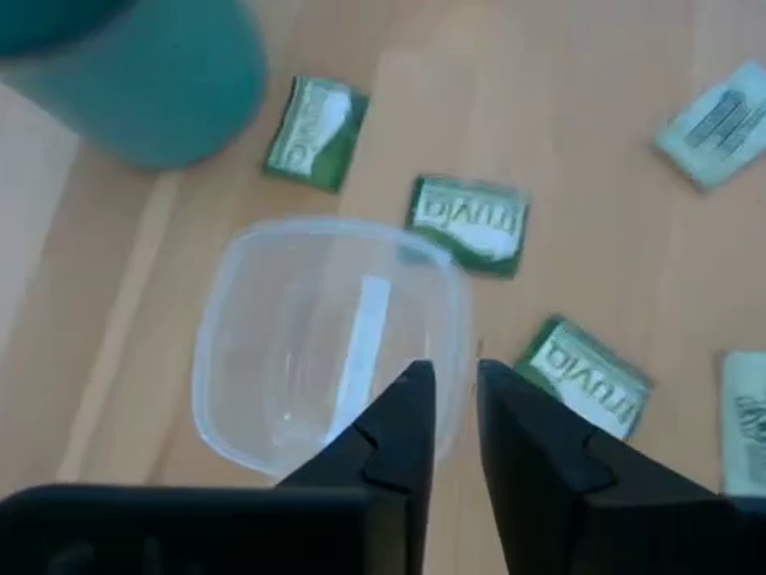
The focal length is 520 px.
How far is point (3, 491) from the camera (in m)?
0.22
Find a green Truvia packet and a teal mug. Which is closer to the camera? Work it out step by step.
Green Truvia packet: at (568, 364), depth ≈ 20.6 cm
Teal mug: at (142, 69), depth ≈ 17.9 cm
Comparison: 17.9 < 20.6
Answer: teal mug
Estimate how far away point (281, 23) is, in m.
0.26
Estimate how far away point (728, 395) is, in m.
0.20
